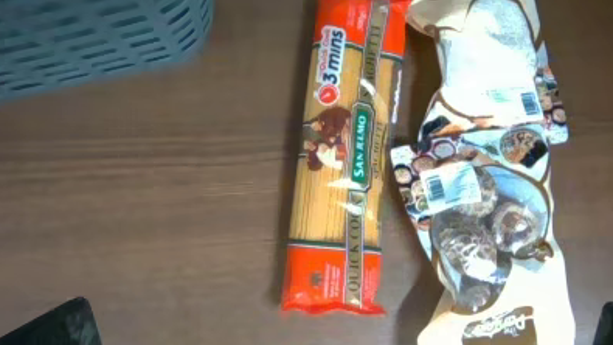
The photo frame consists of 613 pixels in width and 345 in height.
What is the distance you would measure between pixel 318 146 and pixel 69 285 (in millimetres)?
248

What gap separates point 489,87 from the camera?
1.540 ft

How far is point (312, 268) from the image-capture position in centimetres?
43.1

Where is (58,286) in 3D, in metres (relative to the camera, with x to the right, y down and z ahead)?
(-0.213, 0.098, 0.459)

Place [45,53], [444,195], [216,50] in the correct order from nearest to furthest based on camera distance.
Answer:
[45,53] < [444,195] < [216,50]

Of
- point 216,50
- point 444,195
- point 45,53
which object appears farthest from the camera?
point 216,50

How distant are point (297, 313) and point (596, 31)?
426mm

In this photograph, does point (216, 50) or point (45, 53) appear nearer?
point (45, 53)

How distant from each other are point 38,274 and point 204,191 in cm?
15.6

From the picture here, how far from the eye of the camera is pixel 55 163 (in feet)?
1.550

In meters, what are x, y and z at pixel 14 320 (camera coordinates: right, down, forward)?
(-0.246, 0.125, 0.455)

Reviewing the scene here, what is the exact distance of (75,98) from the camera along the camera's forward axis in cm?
48.0

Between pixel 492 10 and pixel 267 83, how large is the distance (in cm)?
23.4

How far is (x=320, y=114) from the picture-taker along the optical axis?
1.475ft

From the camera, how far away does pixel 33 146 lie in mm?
474

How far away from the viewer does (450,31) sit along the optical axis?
0.465m

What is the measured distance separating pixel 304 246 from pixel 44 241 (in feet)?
0.754

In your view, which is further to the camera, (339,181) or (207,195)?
(207,195)

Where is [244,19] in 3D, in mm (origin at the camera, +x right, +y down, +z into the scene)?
(-60, -151, 496)

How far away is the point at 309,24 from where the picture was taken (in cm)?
49.8

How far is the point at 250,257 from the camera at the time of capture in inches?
18.39

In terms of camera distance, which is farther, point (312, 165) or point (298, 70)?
point (298, 70)

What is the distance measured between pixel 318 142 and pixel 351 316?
0.161m
